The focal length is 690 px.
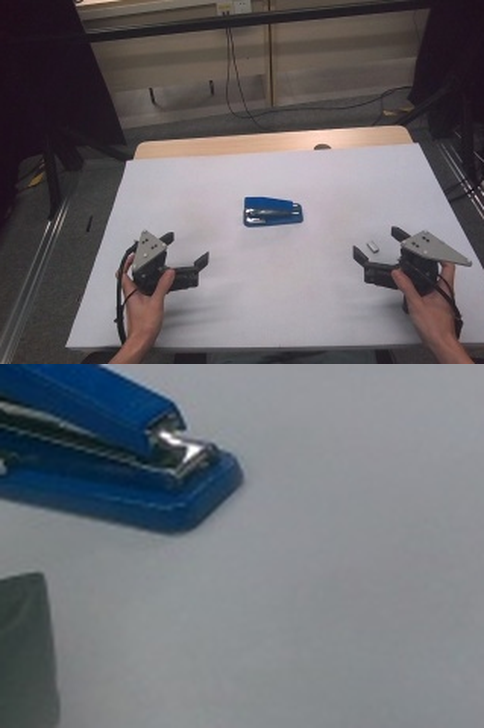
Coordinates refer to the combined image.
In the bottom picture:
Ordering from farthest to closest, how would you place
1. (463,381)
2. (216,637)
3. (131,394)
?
(463,381) → (131,394) → (216,637)

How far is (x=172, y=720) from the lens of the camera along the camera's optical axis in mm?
185

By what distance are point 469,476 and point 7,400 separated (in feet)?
0.627

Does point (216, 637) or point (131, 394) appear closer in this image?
point (216, 637)

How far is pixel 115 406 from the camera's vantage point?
261mm

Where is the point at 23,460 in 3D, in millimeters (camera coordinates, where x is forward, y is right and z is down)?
(289, -88, -35)

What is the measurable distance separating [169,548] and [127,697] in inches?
2.74

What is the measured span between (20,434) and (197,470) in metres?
0.081

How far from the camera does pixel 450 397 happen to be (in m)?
0.327

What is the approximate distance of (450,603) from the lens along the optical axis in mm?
208

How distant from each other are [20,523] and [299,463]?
11.3 centimetres

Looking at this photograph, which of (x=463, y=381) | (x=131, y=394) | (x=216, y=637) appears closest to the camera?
(x=216, y=637)

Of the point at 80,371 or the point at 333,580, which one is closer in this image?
the point at 333,580

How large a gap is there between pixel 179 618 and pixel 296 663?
0.043m

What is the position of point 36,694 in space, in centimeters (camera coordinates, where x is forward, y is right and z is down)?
(8.8, -2.5, 1.9)

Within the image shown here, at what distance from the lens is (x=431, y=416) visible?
0.312 metres

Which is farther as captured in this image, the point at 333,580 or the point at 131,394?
the point at 131,394

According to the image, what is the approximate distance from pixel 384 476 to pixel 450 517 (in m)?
0.038

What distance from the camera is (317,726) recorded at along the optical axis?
0.177 metres

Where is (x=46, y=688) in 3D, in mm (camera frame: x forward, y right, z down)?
(90, -25, 18)

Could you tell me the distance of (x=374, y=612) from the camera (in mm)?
209

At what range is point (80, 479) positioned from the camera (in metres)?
0.278

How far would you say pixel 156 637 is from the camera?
212 mm
